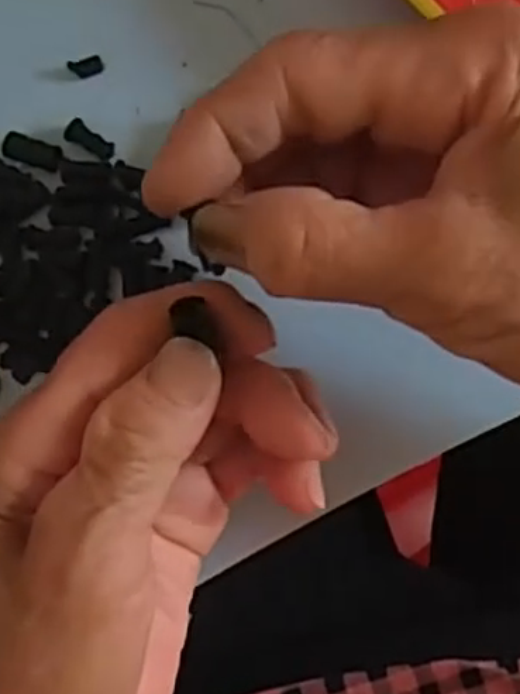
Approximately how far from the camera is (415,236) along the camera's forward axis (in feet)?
0.567

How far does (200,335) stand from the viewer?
212mm

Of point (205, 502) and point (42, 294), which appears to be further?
point (42, 294)

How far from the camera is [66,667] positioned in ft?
0.616

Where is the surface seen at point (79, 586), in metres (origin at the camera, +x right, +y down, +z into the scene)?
(-0.037, 0.049, 0.184)

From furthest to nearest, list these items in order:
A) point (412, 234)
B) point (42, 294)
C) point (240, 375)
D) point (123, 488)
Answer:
point (42, 294) → point (240, 375) → point (123, 488) → point (412, 234)

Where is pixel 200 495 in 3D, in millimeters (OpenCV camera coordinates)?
(-16, 39, 234)

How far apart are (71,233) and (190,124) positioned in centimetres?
10.9

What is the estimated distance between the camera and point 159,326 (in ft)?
0.686

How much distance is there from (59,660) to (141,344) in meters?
0.071

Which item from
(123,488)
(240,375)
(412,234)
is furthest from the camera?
(240,375)

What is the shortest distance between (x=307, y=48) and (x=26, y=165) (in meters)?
0.136

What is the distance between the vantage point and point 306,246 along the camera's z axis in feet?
0.576

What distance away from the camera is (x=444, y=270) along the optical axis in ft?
0.562

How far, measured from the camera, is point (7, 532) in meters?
0.199

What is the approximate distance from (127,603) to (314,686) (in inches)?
9.25

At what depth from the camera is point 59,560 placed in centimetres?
18.8

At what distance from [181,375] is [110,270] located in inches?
3.54

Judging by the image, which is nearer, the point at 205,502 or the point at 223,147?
the point at 223,147

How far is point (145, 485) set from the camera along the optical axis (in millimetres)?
195

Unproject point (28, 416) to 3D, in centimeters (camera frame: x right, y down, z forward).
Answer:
(-5.3, 1.6, 20.6)

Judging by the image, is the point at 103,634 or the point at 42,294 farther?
the point at 42,294

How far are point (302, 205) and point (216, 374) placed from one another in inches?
1.91
